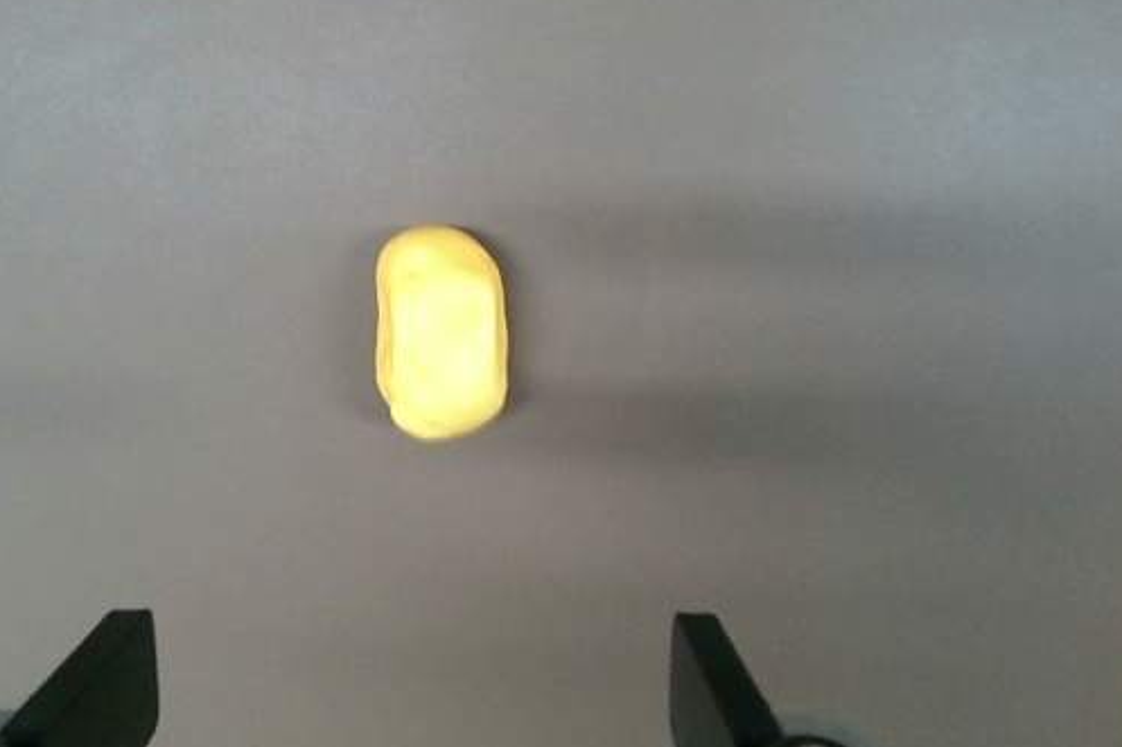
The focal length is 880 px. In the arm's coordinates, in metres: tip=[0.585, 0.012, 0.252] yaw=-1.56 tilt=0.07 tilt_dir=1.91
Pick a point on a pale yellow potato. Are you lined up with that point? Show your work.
Pale yellow potato: pixel (441, 285)
Where the gripper would land: (479, 435)
Offset right in the picture ≈ -0.012 m
Offset up in the picture ≈ 0.063 m
Picture right, in the arm's axes = (cos(yaw), sin(yaw)) = (cos(-1.56), sin(-1.56)) = (0.011, -1.000)
Picture up, in the arm's axes = (-sin(yaw), cos(yaw)) = (1.000, 0.011)
Move = offset right × picture right + offset up × picture up = -0.012 × (0.011, -1.000) + 0.063 × (1.000, 0.011) = (0.063, 0.013) m
New position = tip + move = (0.585, 0.012) + (0.063, 0.013) = (0.648, 0.025) m
Length of the move = √(0.063² + 0.013²) = 0.064 m
Lined up (within 0.02 m)? 0.064 ≥ 0.02, so no
